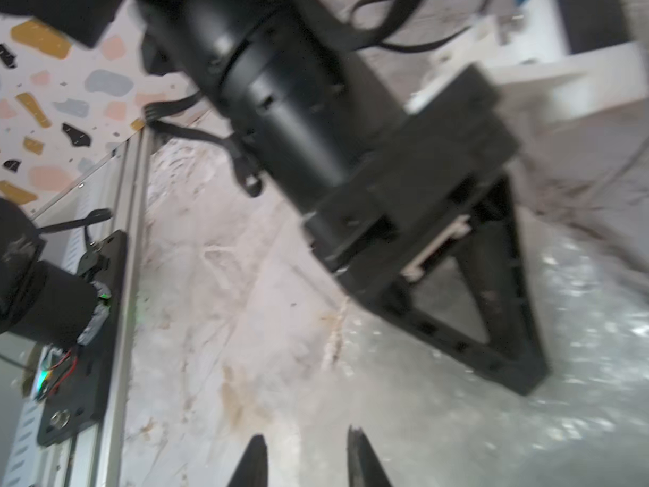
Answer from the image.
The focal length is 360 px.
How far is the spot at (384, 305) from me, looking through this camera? 12.1 cm.
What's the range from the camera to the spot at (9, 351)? 39.2 cm.
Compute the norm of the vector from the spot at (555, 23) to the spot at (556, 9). 0.5 cm.
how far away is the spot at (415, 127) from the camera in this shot 9.5 cm.
